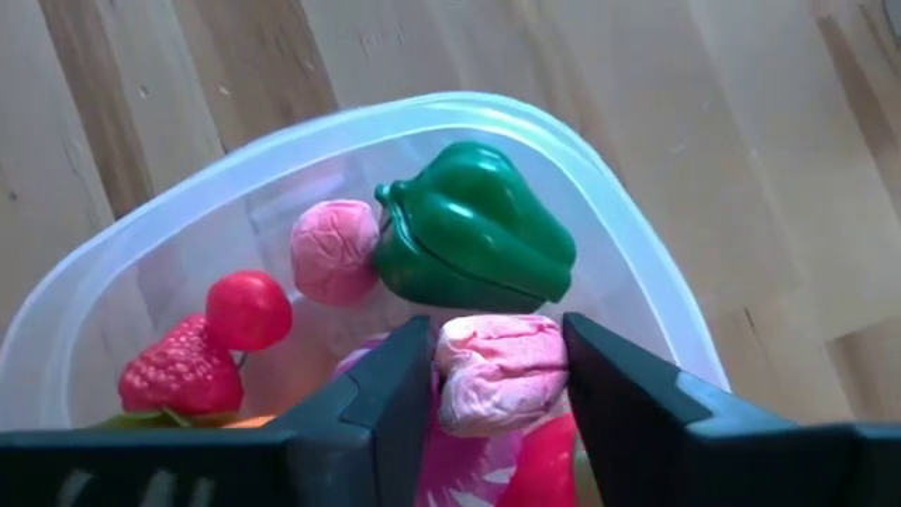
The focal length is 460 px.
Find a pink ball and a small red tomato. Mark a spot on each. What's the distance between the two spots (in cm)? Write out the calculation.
Pink ball: pixel (337, 251), depth ≈ 12.8 cm
Small red tomato: pixel (248, 309), depth ≈ 13.0 cm
Gap across the image ≈ 3.1 cm
Depth gap = 13.0 - 12.8 = 0.2 cm
Total distance = sqrt(gap across the image^2 + depth gap^2) = sqrt(3.1^2 + 0.2^2) = 3.1 cm
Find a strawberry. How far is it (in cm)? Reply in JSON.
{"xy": [179, 371], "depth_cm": 12.7}
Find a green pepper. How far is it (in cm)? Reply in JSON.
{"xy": [472, 233], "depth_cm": 11.3}
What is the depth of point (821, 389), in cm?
16.5
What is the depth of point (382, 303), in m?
0.140
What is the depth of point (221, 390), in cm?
13.0
